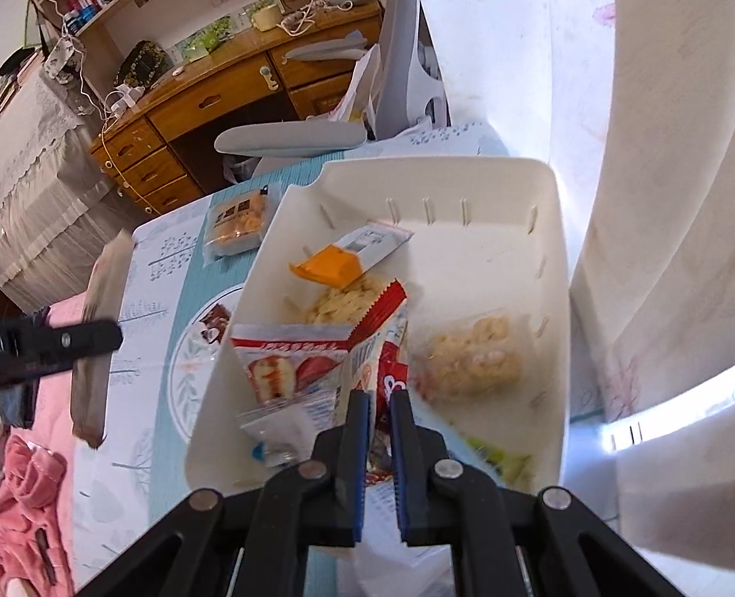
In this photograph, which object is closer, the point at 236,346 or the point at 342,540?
the point at 342,540

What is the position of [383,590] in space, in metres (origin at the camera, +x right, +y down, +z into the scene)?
(0.007, 0.141, 0.127)

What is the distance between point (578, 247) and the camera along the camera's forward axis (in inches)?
9.62

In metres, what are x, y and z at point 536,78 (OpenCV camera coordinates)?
(0.181, -0.242, 0.299)

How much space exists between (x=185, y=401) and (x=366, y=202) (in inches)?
11.80

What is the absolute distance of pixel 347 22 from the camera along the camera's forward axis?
30.33 inches

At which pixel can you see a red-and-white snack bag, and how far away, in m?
(388, 365), 0.127 m

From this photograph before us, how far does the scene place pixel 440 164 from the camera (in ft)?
0.99

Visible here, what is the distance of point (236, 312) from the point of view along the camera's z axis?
269 millimetres

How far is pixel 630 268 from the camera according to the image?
0.16 m

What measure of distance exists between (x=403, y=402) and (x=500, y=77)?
0.42 metres

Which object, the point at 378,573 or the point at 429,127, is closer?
the point at 378,573

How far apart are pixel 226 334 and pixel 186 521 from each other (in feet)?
0.71

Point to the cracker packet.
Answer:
[239, 224]

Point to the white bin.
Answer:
(548, 232)

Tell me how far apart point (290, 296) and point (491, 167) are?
0.22 meters

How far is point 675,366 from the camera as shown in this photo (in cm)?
12.3

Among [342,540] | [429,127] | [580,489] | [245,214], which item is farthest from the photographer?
[429,127]

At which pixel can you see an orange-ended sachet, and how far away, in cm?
(340,264), 30.0 cm

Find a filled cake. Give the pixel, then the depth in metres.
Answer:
(284, 372), 0.234 metres

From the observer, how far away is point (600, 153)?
167 millimetres

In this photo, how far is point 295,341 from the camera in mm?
249
